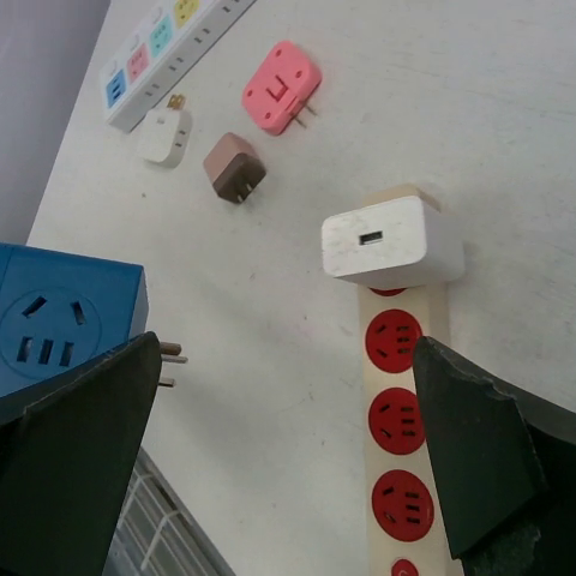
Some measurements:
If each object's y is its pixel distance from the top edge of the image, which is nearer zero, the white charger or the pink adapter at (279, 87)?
the pink adapter

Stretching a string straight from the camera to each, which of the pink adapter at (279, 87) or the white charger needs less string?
the white charger

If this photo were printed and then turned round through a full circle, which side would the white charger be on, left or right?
right

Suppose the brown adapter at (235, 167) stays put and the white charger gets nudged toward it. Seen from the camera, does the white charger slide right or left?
left

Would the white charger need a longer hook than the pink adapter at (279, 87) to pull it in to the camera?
no

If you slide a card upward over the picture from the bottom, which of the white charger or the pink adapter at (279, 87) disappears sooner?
the white charger

